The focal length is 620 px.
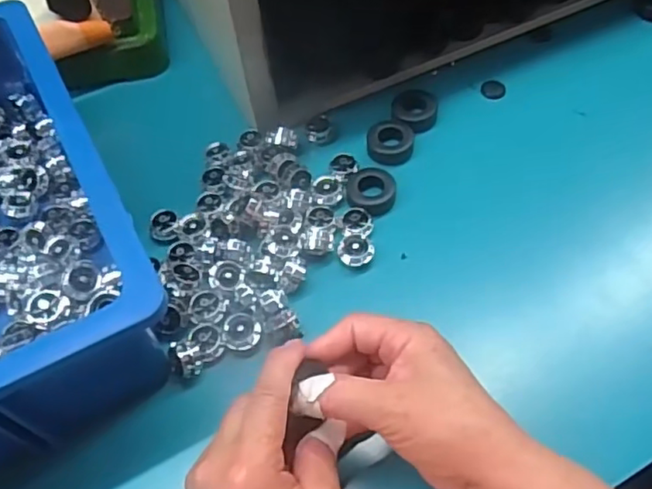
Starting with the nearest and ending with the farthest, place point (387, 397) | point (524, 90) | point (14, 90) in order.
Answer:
point (387, 397) → point (14, 90) → point (524, 90)

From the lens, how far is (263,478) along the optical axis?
11.31 inches

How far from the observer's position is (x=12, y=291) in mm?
422

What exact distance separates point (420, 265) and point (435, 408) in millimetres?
349

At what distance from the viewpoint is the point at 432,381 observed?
0.312 m

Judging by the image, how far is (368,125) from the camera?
1.766 ft

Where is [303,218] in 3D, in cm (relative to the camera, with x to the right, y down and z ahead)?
(-1.7, -1.9, 46.3)

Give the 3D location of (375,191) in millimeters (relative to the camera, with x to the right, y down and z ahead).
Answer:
(38, -41, 483)

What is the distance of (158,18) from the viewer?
1.969 feet

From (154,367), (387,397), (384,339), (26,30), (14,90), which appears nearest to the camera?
(387,397)

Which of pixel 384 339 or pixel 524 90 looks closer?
pixel 384 339

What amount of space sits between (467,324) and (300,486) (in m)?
0.373

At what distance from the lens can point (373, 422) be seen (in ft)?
1.013

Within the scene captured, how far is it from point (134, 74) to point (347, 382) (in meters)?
0.398

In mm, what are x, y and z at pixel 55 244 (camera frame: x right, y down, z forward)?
(-194, 0, 443)

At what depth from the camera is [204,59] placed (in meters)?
0.634

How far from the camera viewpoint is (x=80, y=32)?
21.42 inches

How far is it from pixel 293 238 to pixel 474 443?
0.199 meters

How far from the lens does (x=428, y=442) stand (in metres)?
0.302

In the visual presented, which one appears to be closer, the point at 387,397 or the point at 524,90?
the point at 387,397

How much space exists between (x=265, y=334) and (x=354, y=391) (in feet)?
0.381

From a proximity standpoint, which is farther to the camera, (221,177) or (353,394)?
(221,177)

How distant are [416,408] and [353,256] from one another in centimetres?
16.0
